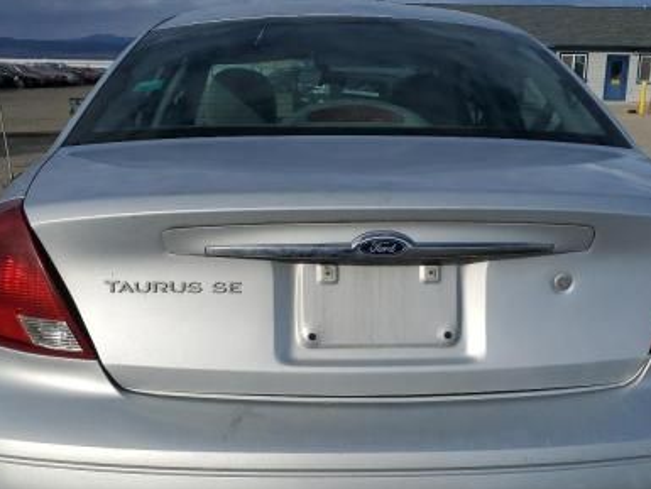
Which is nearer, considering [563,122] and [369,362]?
[369,362]

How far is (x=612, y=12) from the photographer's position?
4473 cm

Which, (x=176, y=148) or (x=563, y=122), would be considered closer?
(x=176, y=148)

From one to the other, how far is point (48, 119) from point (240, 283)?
23065 millimetres

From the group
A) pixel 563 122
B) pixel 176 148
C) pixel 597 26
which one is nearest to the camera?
pixel 176 148

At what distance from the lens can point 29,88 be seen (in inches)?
1911

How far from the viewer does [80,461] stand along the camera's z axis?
1.70 meters

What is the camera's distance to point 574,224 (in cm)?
173

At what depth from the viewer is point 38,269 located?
1780 mm

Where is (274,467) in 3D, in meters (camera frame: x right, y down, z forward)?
(-0.10, 0.44, 1.67)

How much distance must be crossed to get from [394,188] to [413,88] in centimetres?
109

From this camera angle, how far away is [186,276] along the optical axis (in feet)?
5.68

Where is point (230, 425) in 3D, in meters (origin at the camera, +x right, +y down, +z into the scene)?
(-0.19, 0.36, 1.71)

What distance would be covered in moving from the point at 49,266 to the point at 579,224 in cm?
107

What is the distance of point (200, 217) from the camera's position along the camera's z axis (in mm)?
1693

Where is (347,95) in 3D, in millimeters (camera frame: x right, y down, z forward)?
(72, -476, 2822)

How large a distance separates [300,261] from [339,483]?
0.44 metres

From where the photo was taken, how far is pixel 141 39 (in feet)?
10.1

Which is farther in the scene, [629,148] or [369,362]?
[629,148]

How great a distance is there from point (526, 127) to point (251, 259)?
3.77ft

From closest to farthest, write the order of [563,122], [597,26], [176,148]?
[176,148] → [563,122] → [597,26]

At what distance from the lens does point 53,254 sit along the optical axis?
1.76m

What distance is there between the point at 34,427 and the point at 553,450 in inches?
41.0
